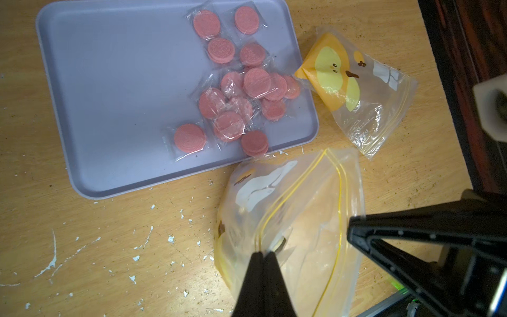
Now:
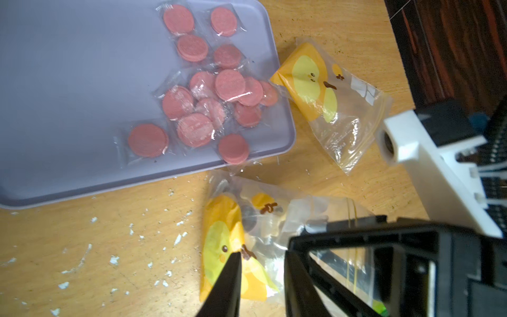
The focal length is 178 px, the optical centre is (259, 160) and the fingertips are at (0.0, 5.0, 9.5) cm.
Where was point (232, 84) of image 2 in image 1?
[259, 82]
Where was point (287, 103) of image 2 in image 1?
[310, 95]
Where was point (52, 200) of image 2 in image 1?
[122, 191]
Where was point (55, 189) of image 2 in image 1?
[123, 182]
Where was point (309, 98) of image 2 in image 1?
[332, 89]
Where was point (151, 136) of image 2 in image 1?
[192, 134]
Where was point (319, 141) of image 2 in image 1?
[341, 129]
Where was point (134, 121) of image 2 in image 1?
[177, 122]
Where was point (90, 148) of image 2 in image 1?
[145, 147]
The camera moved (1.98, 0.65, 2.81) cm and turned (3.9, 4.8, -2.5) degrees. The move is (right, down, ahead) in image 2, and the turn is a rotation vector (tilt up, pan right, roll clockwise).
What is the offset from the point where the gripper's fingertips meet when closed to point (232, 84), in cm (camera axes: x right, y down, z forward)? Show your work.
Match in image 1: (259, 82)
Lens distortion: small
Without the rotation = (259, 82) rotated by (-3.9, -4.8, 2.5) degrees = (247, 96)
Parallax in x = 247 − 232 = 15 px
Pixels from centre = 247 − 259 = -12 px
Depth = (focal length × move right − pixels from centre × move ahead) ÷ parallax = (178 × 1.98 − (-12) × 2.81) ÷ 15 = (352.44 − (-33.72)) ÷ 15 = 386.16 ÷ 15 = 25.7 cm
Right of the camera ≈ -4.0 cm
Down from the camera ≈ -10.3 cm
Offset = (right, down, depth) − fingertips = (-4.0, -10.3, 25.7) − (0.0, 5.0, 9.5) = (-4.0, -15.3, 16.2) cm
Would closing now pinch that exact spot? no
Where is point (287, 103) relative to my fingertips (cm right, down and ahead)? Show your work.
Match in image 1: (310, 95)
Lens distortion: small
Without the rotation = (310, 95) rotated by (-3.9, -4.8, 2.5) degrees = (296, 111)
Parallax in x = 296 − 287 = 9 px, too small to triangulate
Depth ≈ 30.7 cm
Right of the camera ≈ 4.9 cm
Down from the camera ≈ -9.1 cm
Offset = (right, down, depth) − fingertips = (4.9, -9.1, 30.7) − (0.0, 5.0, 9.5) = (4.9, -14.1, 21.2) cm
Would closing now pinch that exact spot? no
